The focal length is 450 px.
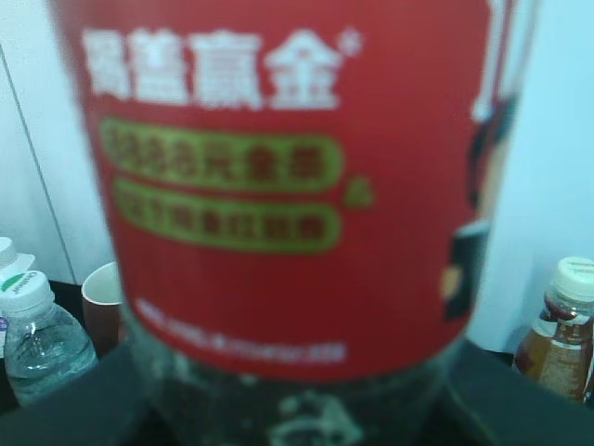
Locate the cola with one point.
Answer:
(287, 177)

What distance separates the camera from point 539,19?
0.354m
